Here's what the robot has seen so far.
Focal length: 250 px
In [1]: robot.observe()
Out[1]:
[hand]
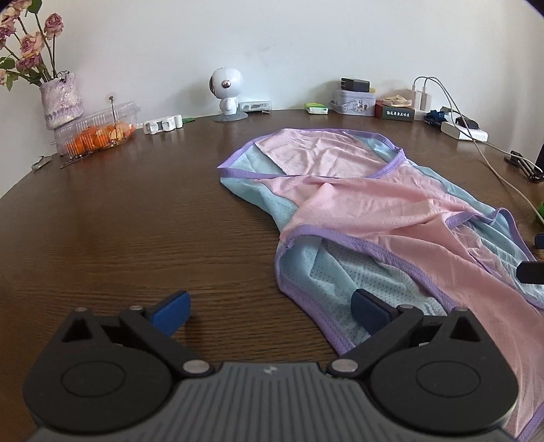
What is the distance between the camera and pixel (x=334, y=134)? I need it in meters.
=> 0.420 m
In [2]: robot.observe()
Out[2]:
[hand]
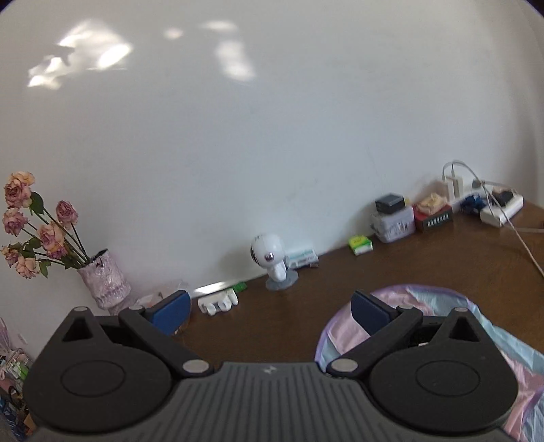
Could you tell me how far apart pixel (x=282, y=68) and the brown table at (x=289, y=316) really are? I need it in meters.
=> 0.568 m
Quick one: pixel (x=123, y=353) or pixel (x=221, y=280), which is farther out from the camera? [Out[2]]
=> Pixel (x=221, y=280)
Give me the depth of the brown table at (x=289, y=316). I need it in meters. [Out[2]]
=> 0.497 m
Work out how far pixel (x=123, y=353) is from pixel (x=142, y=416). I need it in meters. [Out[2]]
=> 0.023 m
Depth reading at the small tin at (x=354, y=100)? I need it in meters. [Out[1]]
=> 0.566 m
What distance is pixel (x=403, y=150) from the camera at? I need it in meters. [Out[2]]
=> 0.596 m
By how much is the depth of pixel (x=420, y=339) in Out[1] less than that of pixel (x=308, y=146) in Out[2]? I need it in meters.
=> 0.515 m
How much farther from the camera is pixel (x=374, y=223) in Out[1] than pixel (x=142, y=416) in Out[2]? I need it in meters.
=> 0.176 m
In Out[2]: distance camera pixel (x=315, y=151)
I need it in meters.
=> 0.601 m
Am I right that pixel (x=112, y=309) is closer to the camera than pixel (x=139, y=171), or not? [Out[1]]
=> Yep
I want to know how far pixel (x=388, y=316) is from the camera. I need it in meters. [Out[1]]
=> 0.099 m
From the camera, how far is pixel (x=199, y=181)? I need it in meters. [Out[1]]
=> 0.307 m
